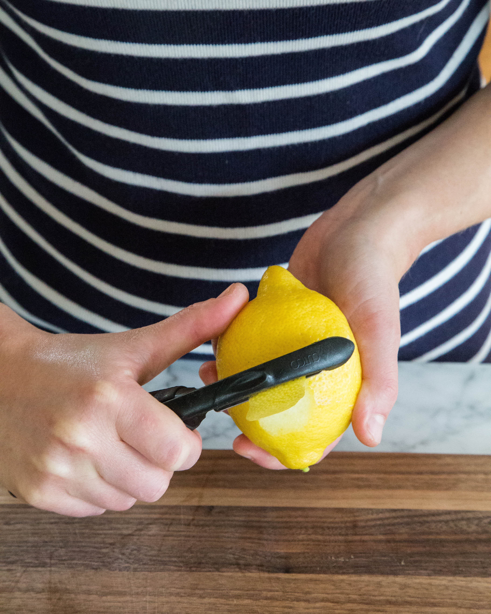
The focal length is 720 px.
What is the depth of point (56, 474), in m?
0.314
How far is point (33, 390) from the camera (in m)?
0.318
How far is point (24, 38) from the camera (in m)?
0.417
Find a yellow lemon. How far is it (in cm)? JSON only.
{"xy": [297, 399], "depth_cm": 31.0}
